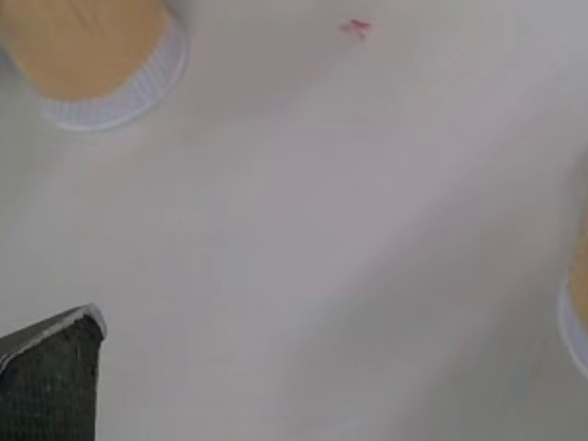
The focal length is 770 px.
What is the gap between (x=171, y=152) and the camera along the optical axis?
296mm

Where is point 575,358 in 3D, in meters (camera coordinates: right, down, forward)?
(0.078, 0.038, 0.212)

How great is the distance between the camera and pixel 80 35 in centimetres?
28.6

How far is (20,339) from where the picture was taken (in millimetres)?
85

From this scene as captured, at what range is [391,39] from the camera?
0.991ft

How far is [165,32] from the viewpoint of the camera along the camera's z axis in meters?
0.32

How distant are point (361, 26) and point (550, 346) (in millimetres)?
153

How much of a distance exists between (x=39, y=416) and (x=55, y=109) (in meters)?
0.25

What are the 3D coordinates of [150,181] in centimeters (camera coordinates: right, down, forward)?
(-5.4, -1.5, 29.0)

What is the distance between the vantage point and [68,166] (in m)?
0.30

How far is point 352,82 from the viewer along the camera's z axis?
294mm

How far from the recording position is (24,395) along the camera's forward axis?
77 mm

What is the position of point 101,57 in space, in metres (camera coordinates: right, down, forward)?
(-0.074, -0.063, 0.296)

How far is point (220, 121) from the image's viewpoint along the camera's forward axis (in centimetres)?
29.9

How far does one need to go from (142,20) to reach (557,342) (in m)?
0.20
